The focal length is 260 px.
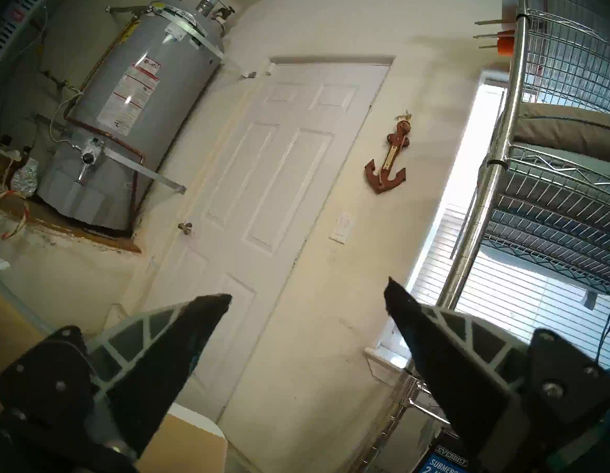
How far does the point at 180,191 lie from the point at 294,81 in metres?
0.957

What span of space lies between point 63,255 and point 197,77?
4.453 ft

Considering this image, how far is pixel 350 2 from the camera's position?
4.444 ft

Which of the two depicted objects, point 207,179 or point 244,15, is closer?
point 207,179

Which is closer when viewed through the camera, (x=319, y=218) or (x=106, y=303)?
(x=319, y=218)

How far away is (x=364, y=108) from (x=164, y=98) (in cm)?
120.9

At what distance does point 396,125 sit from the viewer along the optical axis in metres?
0.998

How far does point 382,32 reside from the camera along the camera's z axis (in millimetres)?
1170

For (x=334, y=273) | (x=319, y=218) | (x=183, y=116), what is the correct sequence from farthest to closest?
(x=183, y=116) > (x=319, y=218) > (x=334, y=273)

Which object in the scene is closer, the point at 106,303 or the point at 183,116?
the point at 106,303

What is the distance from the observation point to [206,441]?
0.317 m

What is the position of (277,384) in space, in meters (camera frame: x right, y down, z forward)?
(-0.105, 0.573, 0.937)

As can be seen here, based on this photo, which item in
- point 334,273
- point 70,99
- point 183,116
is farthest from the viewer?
point 183,116

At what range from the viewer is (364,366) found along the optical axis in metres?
0.813

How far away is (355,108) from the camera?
1143 mm

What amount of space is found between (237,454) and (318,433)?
1.346 feet

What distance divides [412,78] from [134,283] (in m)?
1.913

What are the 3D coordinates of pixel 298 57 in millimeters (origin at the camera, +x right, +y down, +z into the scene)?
(-40, -1074, 1410)

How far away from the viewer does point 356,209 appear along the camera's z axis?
0.985 m

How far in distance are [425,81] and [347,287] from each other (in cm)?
92.4

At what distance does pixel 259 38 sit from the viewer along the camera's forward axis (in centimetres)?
167.7

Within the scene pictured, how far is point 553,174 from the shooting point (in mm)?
333

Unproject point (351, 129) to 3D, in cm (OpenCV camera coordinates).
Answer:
(21.1, -49.1, 112.3)
